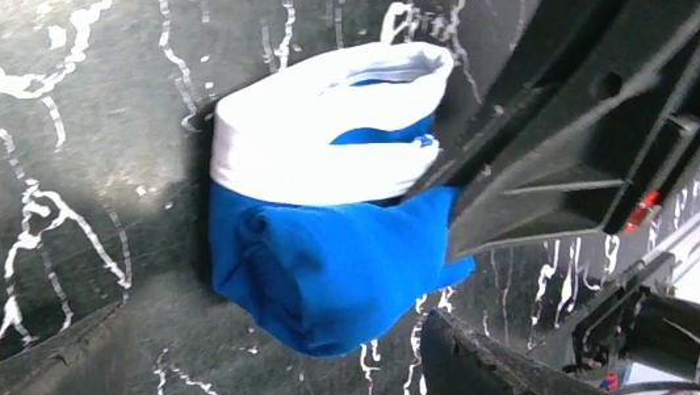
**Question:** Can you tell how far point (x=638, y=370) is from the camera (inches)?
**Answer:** 21.2

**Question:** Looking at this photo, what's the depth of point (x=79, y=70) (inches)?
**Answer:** 5.5

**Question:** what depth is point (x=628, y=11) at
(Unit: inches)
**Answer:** 7.5

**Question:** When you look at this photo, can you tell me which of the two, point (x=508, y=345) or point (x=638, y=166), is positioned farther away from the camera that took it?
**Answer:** point (x=508, y=345)

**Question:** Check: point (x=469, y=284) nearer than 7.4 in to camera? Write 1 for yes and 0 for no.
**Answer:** 0

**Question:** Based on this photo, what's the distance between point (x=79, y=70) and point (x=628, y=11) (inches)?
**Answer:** 6.4

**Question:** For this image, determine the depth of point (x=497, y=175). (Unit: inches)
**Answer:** 7.8

